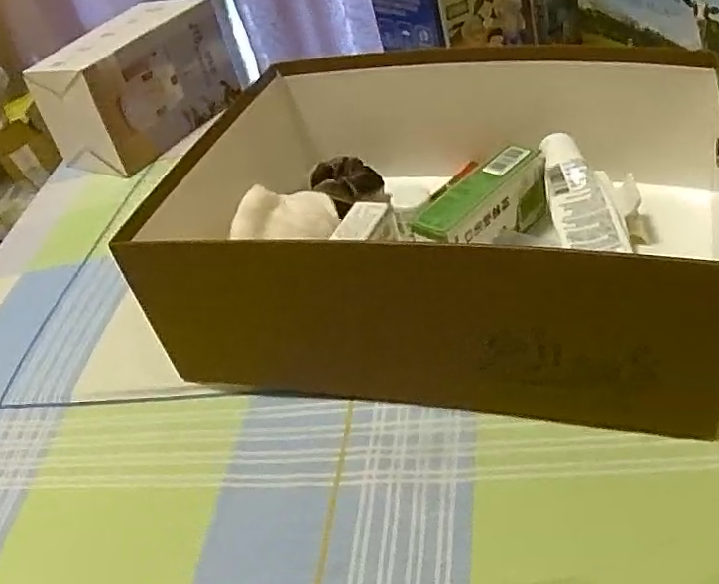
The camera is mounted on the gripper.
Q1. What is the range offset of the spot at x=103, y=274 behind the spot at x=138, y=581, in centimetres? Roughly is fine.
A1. 26

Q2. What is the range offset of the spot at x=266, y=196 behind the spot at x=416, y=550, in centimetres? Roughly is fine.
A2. 16

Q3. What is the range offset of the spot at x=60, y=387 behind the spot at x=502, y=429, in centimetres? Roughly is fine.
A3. 12

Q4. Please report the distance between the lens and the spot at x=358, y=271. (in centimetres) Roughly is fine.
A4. 37

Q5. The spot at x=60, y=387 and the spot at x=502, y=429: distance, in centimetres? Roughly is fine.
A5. 33

